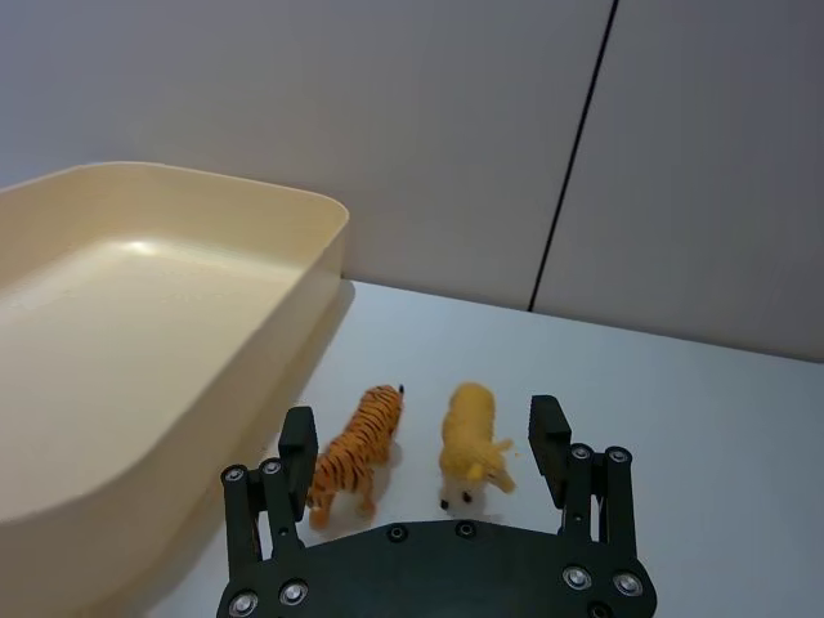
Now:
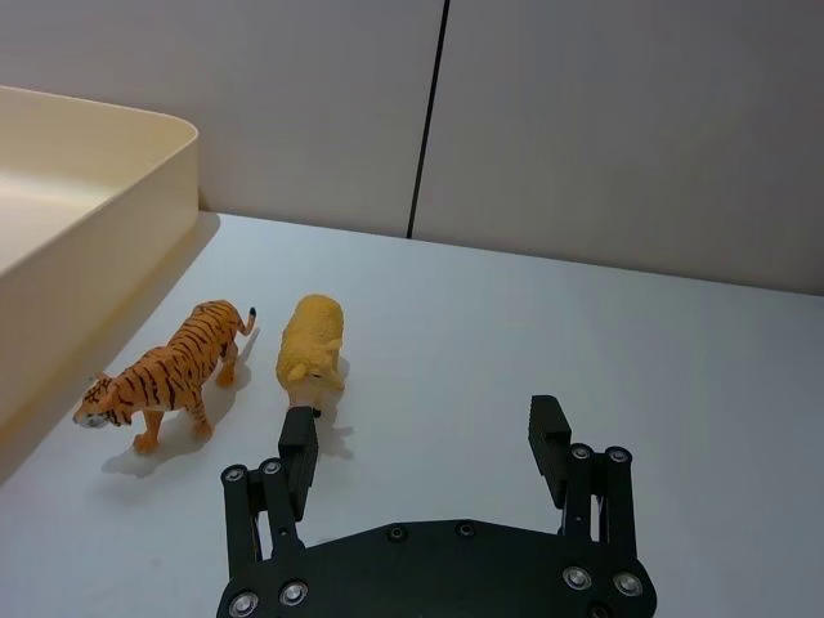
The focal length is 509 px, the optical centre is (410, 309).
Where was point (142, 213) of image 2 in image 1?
[308, 294]
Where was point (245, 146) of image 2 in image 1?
[384, 222]
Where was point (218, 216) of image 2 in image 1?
[352, 284]
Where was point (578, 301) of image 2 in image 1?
[712, 386]
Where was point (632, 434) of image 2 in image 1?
[792, 546]
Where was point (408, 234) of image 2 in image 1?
[530, 307]
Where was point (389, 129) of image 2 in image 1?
[522, 210]
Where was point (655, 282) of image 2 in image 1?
[794, 367]
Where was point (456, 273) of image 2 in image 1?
[583, 350]
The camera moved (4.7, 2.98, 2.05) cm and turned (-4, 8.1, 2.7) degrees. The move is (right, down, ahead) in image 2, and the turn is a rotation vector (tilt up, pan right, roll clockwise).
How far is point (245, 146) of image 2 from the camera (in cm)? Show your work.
Match in image 1: (384, 222)
Lens distortion: small
Without the rotation = (384, 222) rotated by (4, -8.1, -2.7) degrees = (305, 186)
Shift in x = 305 − 245 = 60 px
Pixels from centre = 305 − 410 = -105 px
Depth = (focal length × move right − pixels from centre × move ahead) / shift = (509 × 4.7 − (-105) × 2.05) / 60 = (2392.3 − (-215.25)) / 60 = 2607.55 / 60 = 43.5 cm
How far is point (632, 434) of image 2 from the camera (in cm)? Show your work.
Match in image 1: (792, 546)
Lens distortion: small
Without the rotation = (792, 546) rotated by (4, -8.1, -2.7) degrees = (690, 471)
Shift in x = 690 − 632 = 58 px
Pixels from centre = 690 − 410 = 280 px
Depth = (focal length × move right − pixels from centre × move ahead) / shift = (509 × 4.7 − 280 × 2.05) / 58 = (2392.3 − 574) / 58 = 1818.3 / 58 = 31.3 cm
